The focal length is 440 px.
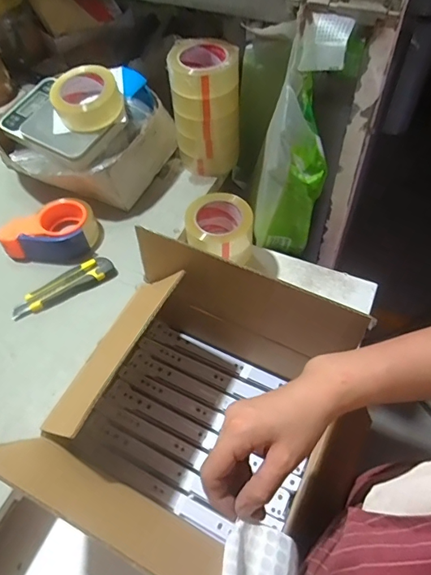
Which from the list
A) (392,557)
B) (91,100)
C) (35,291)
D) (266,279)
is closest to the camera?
(392,557)

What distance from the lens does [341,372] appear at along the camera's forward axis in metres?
0.382

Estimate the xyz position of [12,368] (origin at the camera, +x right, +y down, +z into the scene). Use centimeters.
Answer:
(-28.6, 11.4, 61.8)

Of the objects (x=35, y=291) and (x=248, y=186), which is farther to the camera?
(x=248, y=186)

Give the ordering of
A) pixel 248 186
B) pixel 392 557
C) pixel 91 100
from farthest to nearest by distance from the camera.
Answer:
pixel 248 186 → pixel 91 100 → pixel 392 557

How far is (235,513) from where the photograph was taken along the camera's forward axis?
368mm

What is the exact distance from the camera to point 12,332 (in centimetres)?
65.3

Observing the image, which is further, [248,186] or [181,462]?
[248,186]

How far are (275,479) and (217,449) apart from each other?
0.170 ft

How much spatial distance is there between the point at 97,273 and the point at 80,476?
31.8 centimetres

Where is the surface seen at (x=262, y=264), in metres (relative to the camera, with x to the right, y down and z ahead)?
(0.087, -0.042, 0.813)

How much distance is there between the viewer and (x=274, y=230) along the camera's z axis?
2.762 feet

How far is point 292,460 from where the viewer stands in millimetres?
354

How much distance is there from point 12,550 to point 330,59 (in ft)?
2.548

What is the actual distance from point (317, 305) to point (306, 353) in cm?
10.5

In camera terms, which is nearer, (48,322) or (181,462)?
(181,462)

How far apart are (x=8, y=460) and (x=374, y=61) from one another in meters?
0.679

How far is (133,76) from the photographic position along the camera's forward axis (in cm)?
79.9

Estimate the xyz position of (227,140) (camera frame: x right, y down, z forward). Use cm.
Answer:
(2.1, -27.2, 81.1)

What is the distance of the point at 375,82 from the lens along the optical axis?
0.648 metres

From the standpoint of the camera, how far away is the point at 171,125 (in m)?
0.810

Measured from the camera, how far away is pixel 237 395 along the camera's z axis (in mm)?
650

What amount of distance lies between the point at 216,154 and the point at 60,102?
27.9 cm
